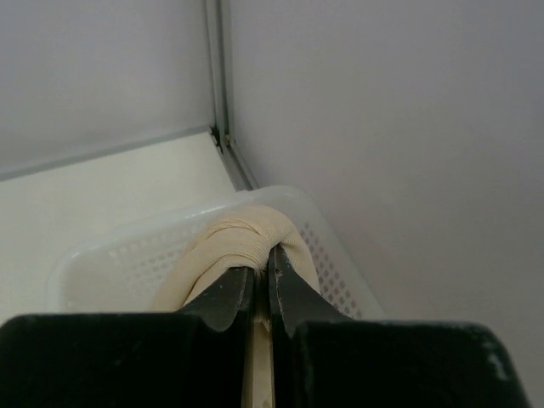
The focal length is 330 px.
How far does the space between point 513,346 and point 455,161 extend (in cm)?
10.3

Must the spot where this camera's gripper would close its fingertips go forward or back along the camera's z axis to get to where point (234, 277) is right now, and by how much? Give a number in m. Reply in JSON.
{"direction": "back", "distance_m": 0.046}

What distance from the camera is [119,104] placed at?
20.00 inches

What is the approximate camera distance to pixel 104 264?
0.327 m

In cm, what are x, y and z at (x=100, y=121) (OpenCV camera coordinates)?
(-26.8, -13.3, 51.6)

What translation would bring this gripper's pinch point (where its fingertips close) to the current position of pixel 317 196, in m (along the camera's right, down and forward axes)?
(0.052, -0.031, 0.208)

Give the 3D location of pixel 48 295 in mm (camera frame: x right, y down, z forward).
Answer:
(-194, 77, 285)

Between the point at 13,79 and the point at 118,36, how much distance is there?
0.144 metres

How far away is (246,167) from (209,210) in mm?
214

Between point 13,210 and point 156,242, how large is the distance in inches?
10.52

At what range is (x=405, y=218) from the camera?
0.233 m

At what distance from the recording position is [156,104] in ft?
1.758

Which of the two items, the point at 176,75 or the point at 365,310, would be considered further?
the point at 176,75

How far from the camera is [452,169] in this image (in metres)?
0.182

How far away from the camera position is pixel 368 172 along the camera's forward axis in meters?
0.258

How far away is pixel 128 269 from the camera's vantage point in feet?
1.136

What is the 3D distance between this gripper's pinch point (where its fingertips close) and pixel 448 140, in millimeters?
118

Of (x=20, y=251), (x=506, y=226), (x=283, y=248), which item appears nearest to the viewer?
(x=283, y=248)

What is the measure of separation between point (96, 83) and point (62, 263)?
0.289 meters

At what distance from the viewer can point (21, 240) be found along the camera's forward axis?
0.429 metres

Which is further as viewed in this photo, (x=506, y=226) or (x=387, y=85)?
(x=387, y=85)

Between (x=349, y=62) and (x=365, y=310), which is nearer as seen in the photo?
(x=349, y=62)

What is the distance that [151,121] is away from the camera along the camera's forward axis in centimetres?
55.5

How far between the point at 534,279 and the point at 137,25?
1.630 feet

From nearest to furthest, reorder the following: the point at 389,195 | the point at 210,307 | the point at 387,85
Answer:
1. the point at 210,307
2. the point at 387,85
3. the point at 389,195

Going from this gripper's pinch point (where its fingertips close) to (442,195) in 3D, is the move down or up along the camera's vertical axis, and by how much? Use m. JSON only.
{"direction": "up", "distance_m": 0.027}

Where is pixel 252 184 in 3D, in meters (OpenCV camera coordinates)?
(-0.030, -0.036, 0.527)
